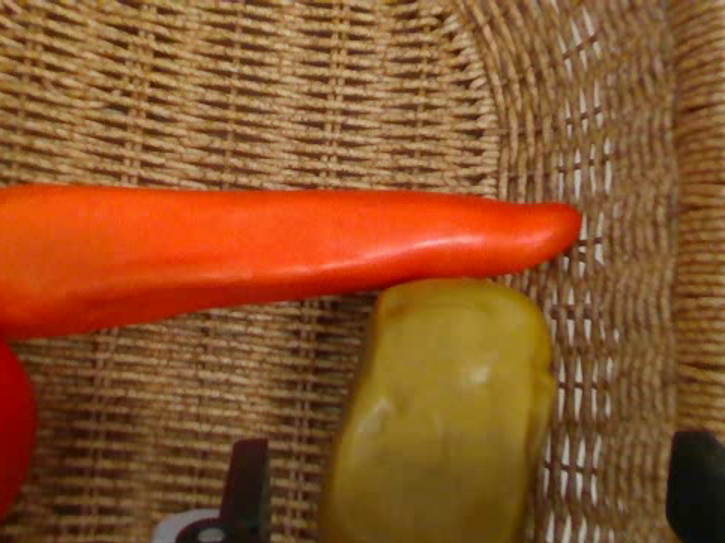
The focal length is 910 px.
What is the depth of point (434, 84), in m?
0.287
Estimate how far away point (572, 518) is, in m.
0.251
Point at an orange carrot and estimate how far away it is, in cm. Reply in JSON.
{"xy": [45, 258], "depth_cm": 23.3}
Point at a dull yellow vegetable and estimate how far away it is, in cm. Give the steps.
Position in the image: (454, 393)
Endpoints: (343, 423), (538, 462)
Size in pixels = √((538 − 343)² + (462 − 423)²) = 199 px
True size ≈ 4.9 cm
Depth = focal length × true size / size in pixels = 910 × 4.9 / 199 = 22.4 cm
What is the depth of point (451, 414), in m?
0.222
